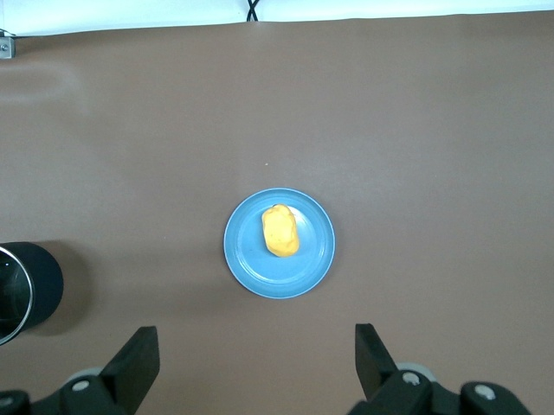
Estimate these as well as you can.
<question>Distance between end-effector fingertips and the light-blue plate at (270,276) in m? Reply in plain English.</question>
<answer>The straight-line distance between the gripper tips and the light-blue plate is 0.449 m.</answer>
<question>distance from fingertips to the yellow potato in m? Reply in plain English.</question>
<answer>The distance from the fingertips to the yellow potato is 0.404 m.</answer>
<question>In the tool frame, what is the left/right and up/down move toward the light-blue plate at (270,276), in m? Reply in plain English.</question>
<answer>Aligning the claw with the light-blue plate at (270,276) in the gripper's own frame takes 0.001 m to the left and 0.114 m down.</answer>
